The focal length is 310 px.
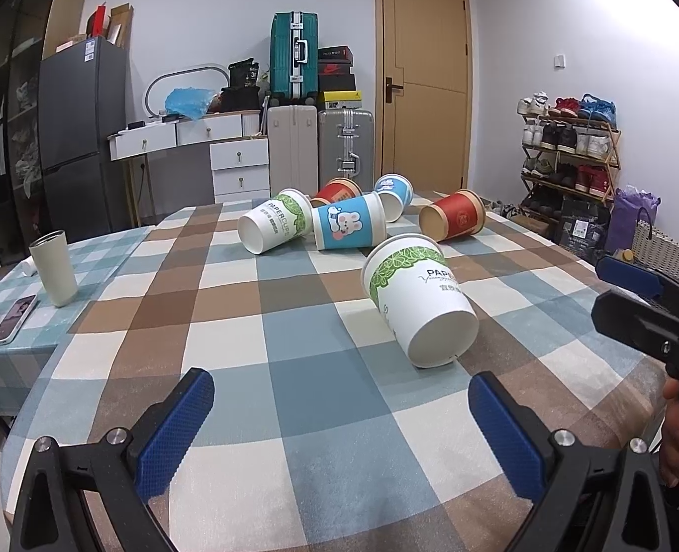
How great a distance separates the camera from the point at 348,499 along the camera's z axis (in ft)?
0.389

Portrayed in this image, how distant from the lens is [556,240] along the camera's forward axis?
1380mm

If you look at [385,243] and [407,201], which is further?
[407,201]

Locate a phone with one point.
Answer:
(13, 319)

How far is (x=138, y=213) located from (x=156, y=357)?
7.087ft

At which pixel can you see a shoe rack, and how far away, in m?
[570,145], 1.282 m

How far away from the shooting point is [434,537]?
0.315ft

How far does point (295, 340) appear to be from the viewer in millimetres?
232

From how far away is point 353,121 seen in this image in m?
1.708

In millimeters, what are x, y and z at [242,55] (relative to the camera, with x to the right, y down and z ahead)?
(-687, -1573, 1688)

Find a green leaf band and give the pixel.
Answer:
[395,262]

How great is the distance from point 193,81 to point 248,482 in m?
2.317

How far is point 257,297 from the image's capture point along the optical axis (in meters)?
0.289

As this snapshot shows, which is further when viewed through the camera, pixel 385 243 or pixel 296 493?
pixel 385 243

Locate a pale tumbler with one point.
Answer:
(53,268)

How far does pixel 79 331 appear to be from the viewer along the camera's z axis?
22.0 centimetres

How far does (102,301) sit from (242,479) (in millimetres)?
275

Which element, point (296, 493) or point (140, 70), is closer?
point (296, 493)

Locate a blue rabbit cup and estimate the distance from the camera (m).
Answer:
(348, 220), 0.362 m

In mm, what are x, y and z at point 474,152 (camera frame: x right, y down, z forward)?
(1287, -1188, 2547)

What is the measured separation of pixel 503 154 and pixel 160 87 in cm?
273.0

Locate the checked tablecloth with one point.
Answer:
[269, 329]

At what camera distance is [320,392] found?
0.604ft
